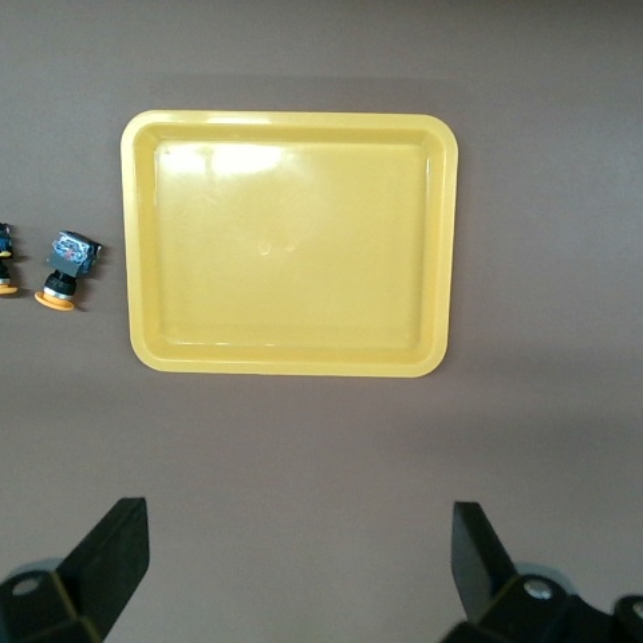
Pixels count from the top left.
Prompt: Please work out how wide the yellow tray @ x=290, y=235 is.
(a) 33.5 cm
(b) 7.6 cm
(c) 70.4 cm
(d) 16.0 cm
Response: (a)

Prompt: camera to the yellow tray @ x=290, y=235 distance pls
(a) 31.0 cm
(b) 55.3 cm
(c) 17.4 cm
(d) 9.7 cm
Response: (b)

